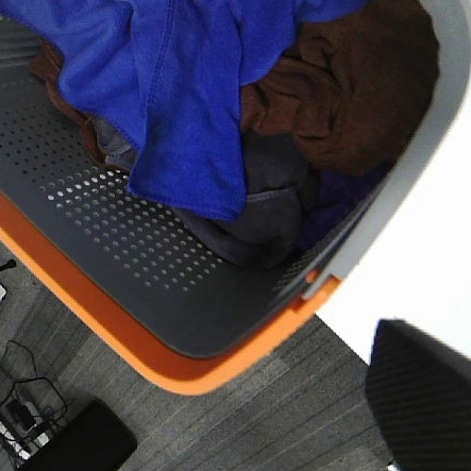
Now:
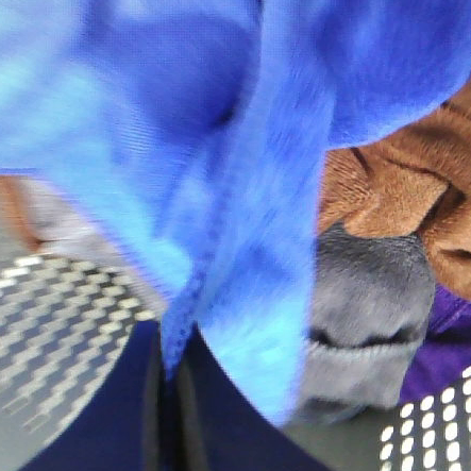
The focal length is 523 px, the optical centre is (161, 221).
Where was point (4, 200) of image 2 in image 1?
[85, 135]
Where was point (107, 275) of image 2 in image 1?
hidden
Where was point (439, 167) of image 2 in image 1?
[294, 90]
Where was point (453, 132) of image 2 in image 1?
[300, 72]
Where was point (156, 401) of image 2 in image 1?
on the gripper
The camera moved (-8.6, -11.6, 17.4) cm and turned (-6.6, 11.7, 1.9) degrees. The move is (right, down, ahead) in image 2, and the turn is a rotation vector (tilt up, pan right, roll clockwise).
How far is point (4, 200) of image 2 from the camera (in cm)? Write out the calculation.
Match in image 1: (85, 135)
Lens distortion: small
With the camera's turn undone = (85, 135) rotated by (6.6, -11.7, -1.9) degrees = (-37, 70)
Disparity in y = 70 − 200 = -130 px
Pixels from centre = 70 − 221 = -151 px
Depth = (focal length × move down − pixels from centre × move ahead) / disparity = (523 × (-11.6) − (-151) × 17.4) / (-130) = (-6066.8 − (-2627.4)) / (-130) = -3439.4 / (-130) = 26.5 cm
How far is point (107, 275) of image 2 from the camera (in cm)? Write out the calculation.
Match in image 1: hidden, so can't triangulate
Depth by eye ≈ 26.8 cm
